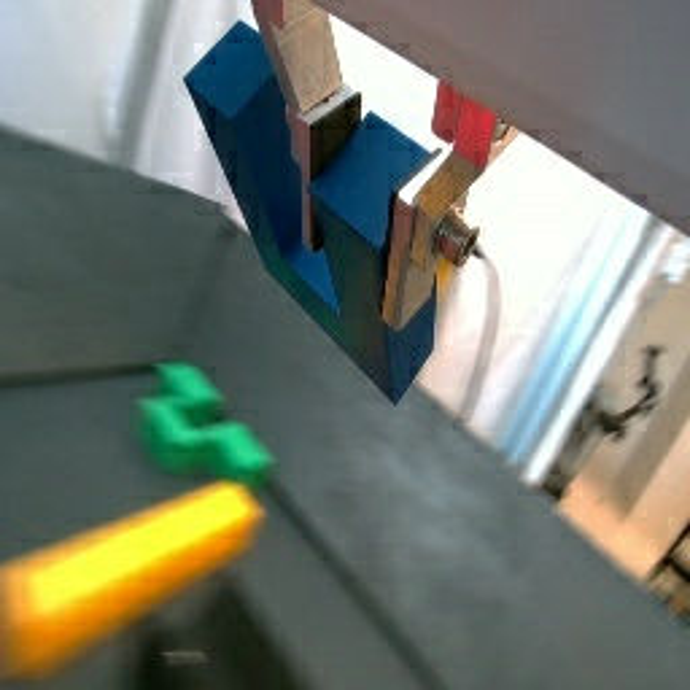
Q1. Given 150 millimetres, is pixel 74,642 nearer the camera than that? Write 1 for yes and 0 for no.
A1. 0

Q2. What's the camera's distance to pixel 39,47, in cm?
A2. approx. 83.6 centimetres

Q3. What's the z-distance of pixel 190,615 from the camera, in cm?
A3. approx. 34.8 centimetres

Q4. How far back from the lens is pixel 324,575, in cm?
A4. approx. 45.8 centimetres

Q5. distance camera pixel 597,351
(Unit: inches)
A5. approx. 20.6 inches

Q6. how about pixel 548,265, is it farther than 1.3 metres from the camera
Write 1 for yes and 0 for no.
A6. 0

